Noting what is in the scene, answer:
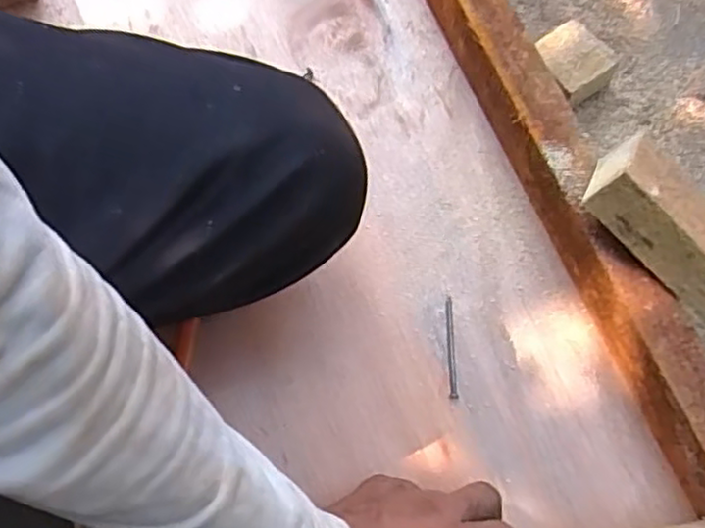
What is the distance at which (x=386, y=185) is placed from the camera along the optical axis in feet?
1.741

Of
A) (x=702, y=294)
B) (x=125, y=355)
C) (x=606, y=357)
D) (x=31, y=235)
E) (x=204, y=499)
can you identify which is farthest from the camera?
(x=606, y=357)

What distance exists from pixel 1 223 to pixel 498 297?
35.8 centimetres

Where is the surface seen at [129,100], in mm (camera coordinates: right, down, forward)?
(-105, -77, 321)

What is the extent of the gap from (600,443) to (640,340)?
8.5 centimetres

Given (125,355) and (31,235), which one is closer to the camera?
(31,235)

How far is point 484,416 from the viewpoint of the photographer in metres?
0.484

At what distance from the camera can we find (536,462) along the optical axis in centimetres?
47.7

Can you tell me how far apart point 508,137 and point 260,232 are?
25.5 cm

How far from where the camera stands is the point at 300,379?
495mm

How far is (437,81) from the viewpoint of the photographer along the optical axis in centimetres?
55.4

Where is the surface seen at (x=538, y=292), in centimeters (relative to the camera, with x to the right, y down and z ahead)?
(13.9, 2.1, 50.9)

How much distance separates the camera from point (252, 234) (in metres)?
0.336

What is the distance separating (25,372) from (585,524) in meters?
0.378

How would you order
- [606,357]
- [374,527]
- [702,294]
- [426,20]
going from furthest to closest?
[426,20]
[606,357]
[702,294]
[374,527]

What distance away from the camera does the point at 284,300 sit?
0.509 m

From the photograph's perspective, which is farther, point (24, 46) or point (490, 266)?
point (490, 266)

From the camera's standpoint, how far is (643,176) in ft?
1.370

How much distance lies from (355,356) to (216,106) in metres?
0.234

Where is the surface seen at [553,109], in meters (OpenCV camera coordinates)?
(0.144, -0.111, 0.490)

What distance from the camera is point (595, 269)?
1.538 ft

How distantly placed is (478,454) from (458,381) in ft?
0.168

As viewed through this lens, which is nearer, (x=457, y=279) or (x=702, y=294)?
(x=702, y=294)
